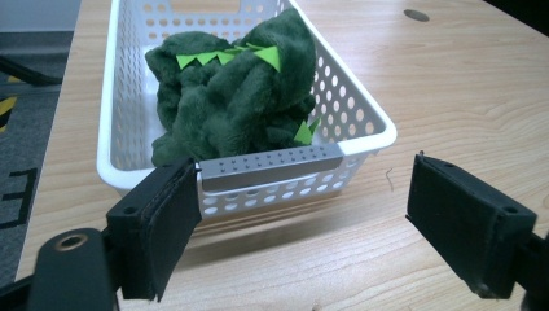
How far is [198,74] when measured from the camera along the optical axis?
211mm

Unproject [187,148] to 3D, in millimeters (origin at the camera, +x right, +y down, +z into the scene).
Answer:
(-58, -5, 187)

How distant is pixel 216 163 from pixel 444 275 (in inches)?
7.13

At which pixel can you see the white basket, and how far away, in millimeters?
(363, 110), 203 millimeters

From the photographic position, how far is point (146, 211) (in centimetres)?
6.6

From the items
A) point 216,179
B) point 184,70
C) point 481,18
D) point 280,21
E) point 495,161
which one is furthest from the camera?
point 481,18

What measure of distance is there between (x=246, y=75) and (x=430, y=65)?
1.124ft

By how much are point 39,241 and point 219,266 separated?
11.5 cm

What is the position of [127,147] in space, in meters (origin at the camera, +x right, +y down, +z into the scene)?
(-0.093, -0.005, 0.177)

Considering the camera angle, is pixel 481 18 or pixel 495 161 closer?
pixel 495 161

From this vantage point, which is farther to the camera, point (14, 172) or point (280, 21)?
point (14, 172)

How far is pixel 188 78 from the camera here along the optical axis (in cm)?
21.0

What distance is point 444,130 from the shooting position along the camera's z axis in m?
0.309

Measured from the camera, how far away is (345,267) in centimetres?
19.4

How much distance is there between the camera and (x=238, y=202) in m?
0.191

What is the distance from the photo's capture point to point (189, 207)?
0.294 ft

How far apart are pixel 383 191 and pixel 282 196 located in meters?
0.095

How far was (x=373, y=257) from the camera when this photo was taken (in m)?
0.202
